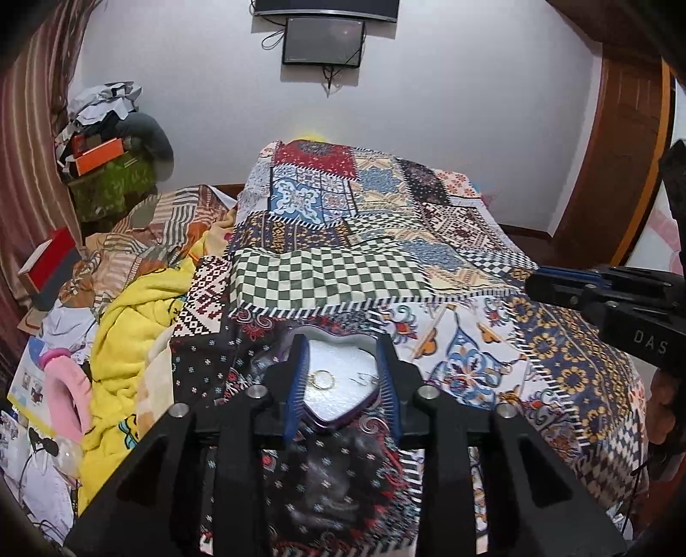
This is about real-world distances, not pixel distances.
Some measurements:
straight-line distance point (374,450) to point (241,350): 15.7 centimeters
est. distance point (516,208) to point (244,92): 207.0 centimeters
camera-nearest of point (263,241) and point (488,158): Point (263,241)
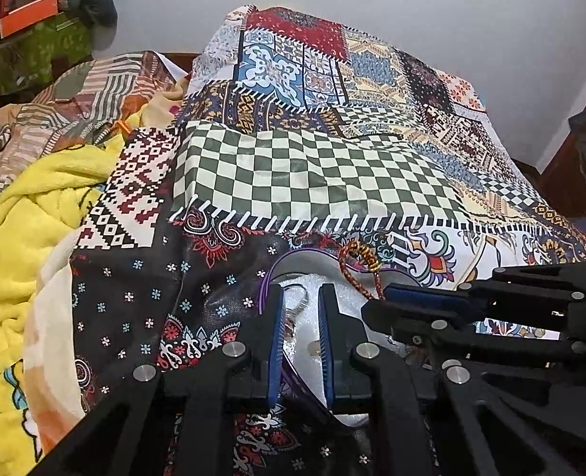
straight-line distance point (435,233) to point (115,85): 86.8 centimeters
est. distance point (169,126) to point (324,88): 29.6 centimeters
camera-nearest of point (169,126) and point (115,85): Point (169,126)
